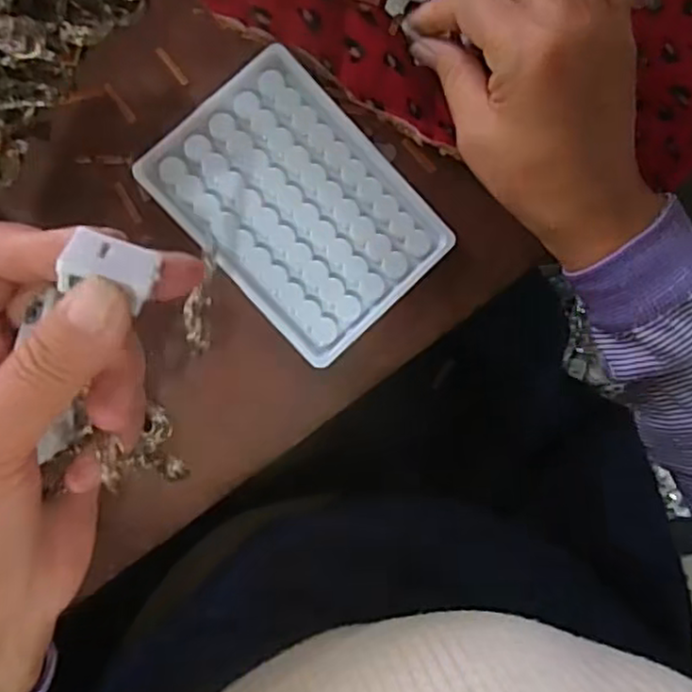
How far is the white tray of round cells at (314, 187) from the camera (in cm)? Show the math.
Opposite edges: (199, 105), (390, 308)
Physical span ≈ 13.6 cm
Span in pixels = sqrt((390 - 199)^2 + (308 - 105)^2) = 279 px
Focal length ≈ 670 px
Distance from the camera = focal length * physical span / span in pixels = 670 * 13.6 / 279 = 32.7 cm
